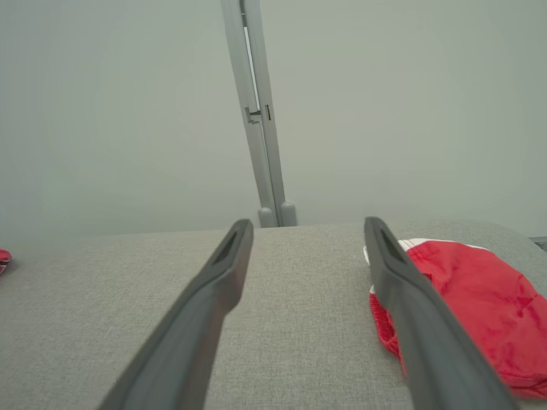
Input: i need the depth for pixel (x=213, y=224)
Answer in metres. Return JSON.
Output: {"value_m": 0.796}
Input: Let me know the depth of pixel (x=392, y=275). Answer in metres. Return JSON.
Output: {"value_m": 0.077}
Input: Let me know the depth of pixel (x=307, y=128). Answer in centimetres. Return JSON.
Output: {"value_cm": 64.2}
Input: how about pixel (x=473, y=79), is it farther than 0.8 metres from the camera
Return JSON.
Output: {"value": false}
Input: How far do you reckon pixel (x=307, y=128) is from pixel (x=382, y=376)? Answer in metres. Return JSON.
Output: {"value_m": 0.526}
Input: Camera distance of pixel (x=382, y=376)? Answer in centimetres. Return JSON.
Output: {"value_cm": 22.3}
